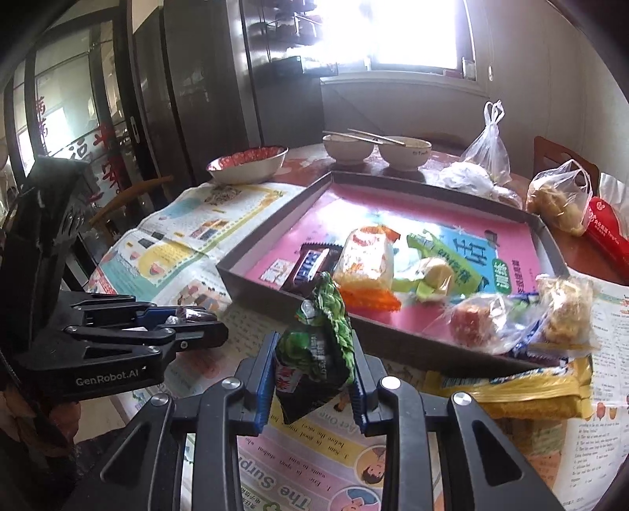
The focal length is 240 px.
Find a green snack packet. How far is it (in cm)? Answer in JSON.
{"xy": [315, 348], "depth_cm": 8.1}
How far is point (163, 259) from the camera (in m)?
0.272
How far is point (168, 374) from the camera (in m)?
0.155
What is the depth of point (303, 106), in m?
0.994
